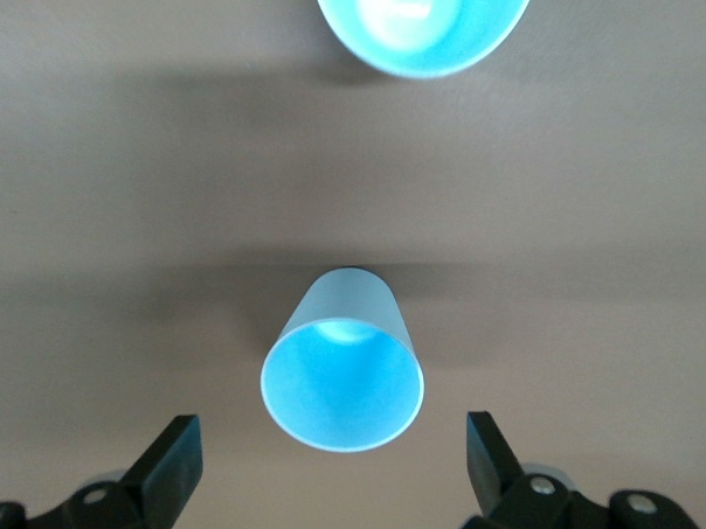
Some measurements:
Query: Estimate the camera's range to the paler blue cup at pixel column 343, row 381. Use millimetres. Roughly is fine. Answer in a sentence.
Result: The paler blue cup at pixel column 343, row 381 appears at a camera distance of 275 millimeters.
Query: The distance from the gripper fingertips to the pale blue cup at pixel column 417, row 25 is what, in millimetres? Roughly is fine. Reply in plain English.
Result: Distance from the fingertips to the pale blue cup at pixel column 417, row 25: 191 millimeters.
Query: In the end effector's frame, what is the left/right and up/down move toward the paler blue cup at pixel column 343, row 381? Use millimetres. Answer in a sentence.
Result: The in-plane displacement from the gripper axis to the paler blue cup at pixel column 343, row 381 amounts to 2 millimeters to the left and 31 millimeters down.
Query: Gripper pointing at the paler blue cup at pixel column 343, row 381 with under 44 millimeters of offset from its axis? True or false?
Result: True
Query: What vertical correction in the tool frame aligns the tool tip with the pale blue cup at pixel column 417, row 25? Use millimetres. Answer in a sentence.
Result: The up/down move of the end effector in its own frame that lines it up with the pale blue cup at pixel column 417, row 25 is 168 millimeters up.
